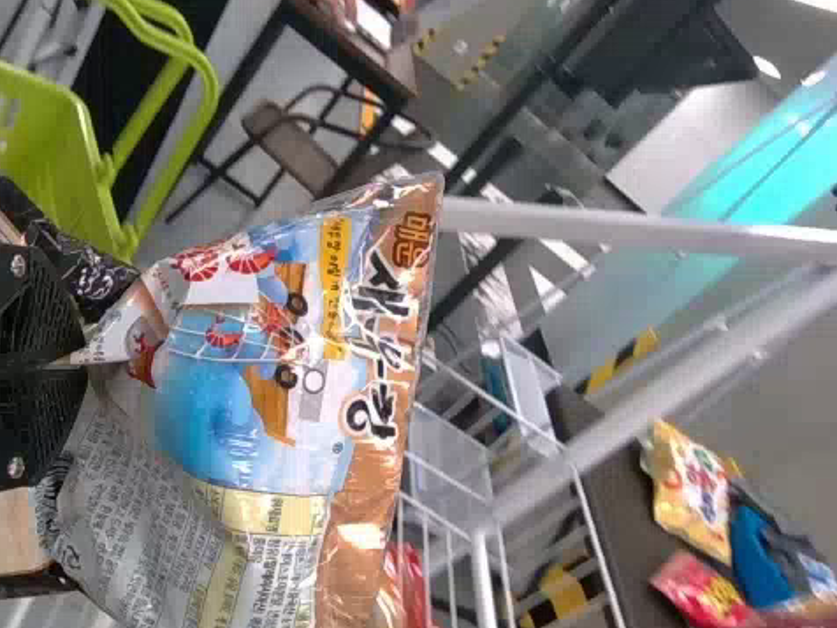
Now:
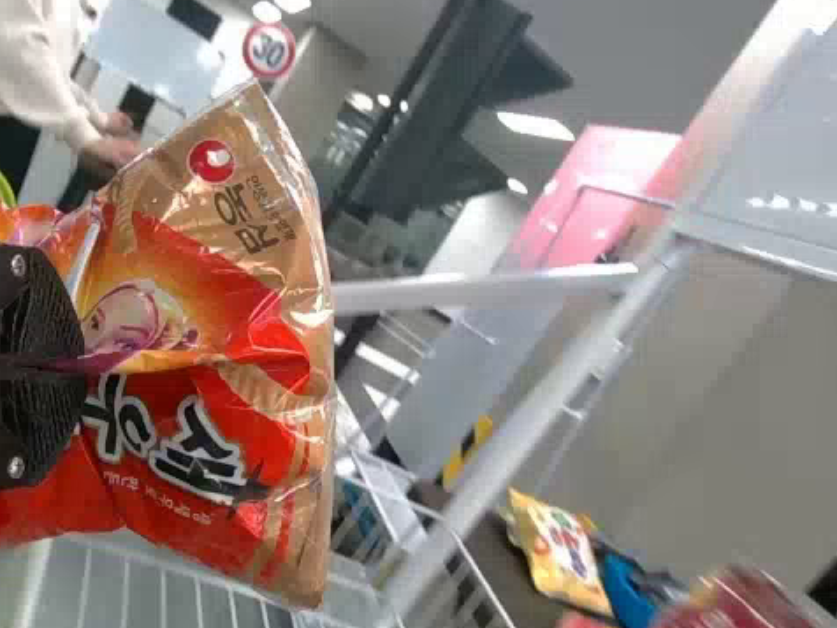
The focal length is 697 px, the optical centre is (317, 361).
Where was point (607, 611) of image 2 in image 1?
[725, 559]
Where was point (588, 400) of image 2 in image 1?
[775, 347]
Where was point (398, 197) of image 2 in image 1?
[618, 71]
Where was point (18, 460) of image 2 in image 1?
on the gripper
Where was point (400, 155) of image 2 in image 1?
[632, 25]
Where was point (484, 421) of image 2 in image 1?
[649, 335]
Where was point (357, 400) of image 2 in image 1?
[520, 283]
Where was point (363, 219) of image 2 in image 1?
[570, 93]
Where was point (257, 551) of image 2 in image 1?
moved
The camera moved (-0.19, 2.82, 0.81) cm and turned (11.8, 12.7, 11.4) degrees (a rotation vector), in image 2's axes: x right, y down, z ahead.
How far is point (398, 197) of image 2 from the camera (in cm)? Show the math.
In image 1: (618, 71)
Lens distortion: small
Corrected for the turn = (618, 71) rotated by (-11.8, -12.7, -11.4) degrees = (395, 207)
Disparity in y = 207 - 197 = 10 px
Pixels from centre = 207 - 361 = -154 px
Depth = (focal length * move down - pixels from centre * move ahead) / disparity = (697 * 2.82 - (-154) * 0.81) / 10 = (1965.54 - (-124.74)) / 10 = 2090.28 / 10 = 209.0 cm
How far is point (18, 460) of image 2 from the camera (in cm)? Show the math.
In image 1: it moves with the camera, so can't triangulate
Estimated depth ~ 14.6 cm
